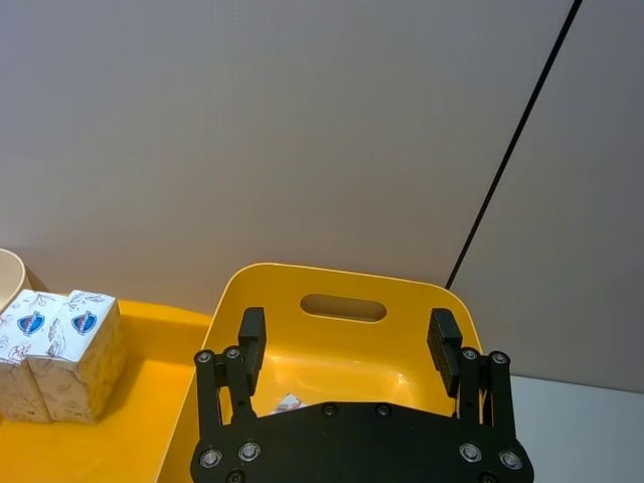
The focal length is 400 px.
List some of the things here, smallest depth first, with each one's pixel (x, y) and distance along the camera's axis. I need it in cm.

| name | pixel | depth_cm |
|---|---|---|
| white patterned box | [75, 370] | 27.5 |
| white patterned box | [27, 321] | 28.5 |
| yellow tray | [131, 440] | 32.8 |
| beige cup | [13, 276] | 37.5 |
| yellow tray | [332, 335] | 39.0 |

